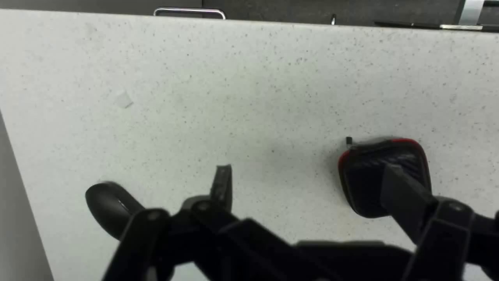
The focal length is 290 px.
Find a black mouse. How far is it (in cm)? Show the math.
Location: (113, 205)
Edges: (97, 221), (126, 190)
Span in the image = sqrt((126 - 97)**2 + (221 - 190)**2) = 42 px
Actual span ~ 5.5 cm
Distance from the camera = focal length * actual span / span in the image = 290 * 5.5 / 42 = 38.0 cm
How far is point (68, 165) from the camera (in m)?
0.390
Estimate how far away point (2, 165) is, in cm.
42.5
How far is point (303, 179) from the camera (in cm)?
30.9
